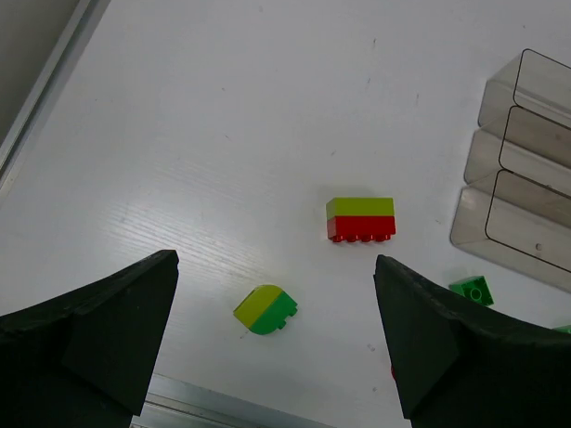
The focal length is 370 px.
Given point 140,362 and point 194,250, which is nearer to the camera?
point 140,362

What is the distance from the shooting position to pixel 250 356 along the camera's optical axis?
1.156 ft

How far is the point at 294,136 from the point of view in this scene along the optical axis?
0.405 metres

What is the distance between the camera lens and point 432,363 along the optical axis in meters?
0.089

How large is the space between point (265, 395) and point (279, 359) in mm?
36

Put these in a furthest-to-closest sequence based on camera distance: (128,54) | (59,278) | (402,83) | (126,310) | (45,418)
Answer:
1. (402,83)
2. (128,54)
3. (59,278)
4. (126,310)
5. (45,418)

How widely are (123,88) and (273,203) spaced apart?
20.0 centimetres

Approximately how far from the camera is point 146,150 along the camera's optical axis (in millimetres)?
376

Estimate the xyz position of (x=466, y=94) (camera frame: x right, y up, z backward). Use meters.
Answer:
(0.227, 0.150, -0.454)

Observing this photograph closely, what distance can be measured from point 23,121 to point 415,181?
423 mm

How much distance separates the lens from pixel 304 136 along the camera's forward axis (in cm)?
40.7

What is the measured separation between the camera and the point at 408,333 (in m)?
0.106

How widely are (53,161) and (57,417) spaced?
1.148ft

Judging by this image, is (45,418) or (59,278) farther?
(59,278)

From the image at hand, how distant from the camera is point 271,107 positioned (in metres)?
0.408

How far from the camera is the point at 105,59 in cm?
38.8

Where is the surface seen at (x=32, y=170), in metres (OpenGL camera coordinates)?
(-0.246, 0.042, -0.355)

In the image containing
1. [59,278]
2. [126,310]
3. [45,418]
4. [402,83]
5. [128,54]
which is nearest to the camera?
[45,418]

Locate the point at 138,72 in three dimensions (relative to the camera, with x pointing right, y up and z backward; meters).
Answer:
(-0.157, 0.151, -0.391)

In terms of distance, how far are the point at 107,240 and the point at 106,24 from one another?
0.236 m

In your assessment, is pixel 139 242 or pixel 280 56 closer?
pixel 139 242

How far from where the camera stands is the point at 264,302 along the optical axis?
0.335 metres

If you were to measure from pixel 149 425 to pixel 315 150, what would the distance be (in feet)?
1.038
